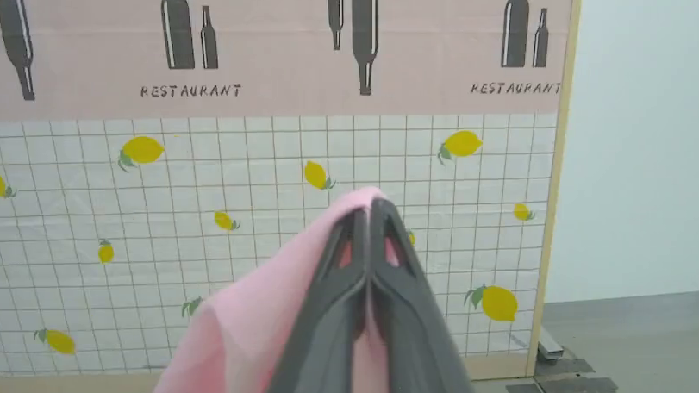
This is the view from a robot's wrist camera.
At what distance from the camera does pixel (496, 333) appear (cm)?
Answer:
94.0
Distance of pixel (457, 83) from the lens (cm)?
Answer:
77.3
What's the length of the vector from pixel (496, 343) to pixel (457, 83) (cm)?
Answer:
58.1
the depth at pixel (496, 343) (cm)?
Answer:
94.7
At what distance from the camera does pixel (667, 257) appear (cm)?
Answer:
111.2
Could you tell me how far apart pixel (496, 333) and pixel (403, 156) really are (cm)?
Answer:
46.2
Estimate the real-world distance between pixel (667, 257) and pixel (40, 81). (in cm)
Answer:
148.8
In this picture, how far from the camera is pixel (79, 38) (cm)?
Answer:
69.9
